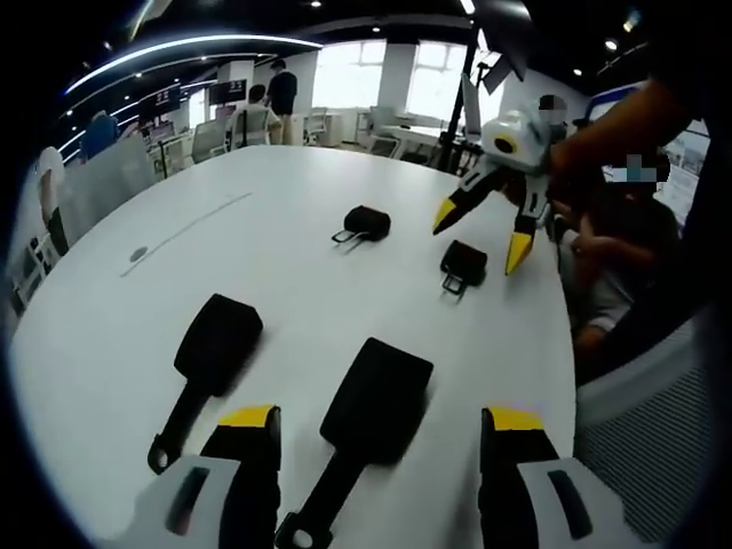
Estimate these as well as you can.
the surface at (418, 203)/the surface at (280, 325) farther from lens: The surface at (418, 203).
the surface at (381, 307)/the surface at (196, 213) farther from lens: The surface at (196, 213).
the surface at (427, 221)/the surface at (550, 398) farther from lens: The surface at (427, 221).
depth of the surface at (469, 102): 573 millimetres.
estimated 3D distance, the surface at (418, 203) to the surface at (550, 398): 364 millimetres.
